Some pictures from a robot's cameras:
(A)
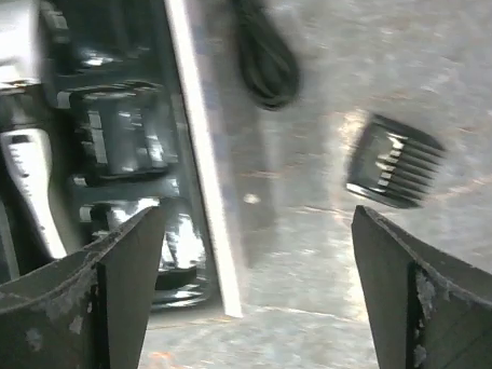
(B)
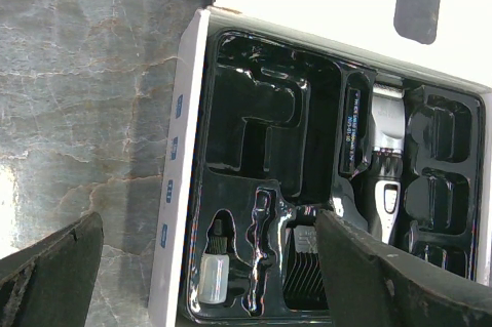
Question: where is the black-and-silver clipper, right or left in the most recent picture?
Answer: right

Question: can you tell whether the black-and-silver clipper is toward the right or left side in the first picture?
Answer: left

